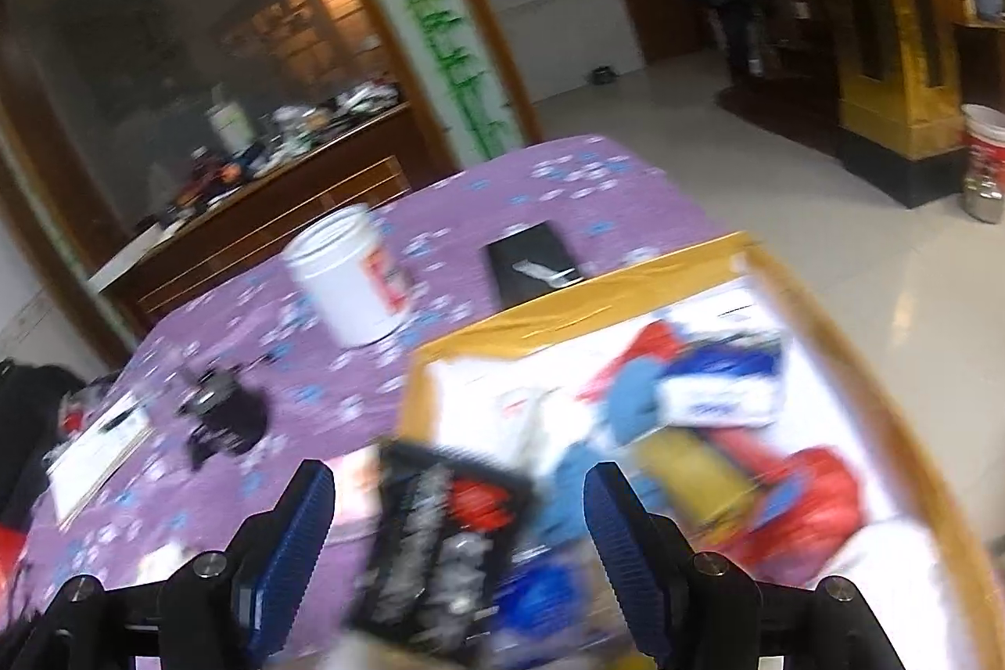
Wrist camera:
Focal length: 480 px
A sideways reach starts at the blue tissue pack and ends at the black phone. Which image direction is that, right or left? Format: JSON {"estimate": "left"}
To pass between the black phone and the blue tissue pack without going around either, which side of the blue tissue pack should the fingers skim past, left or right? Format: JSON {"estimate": "left"}
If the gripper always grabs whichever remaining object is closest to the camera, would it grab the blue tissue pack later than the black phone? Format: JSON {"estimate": "no"}
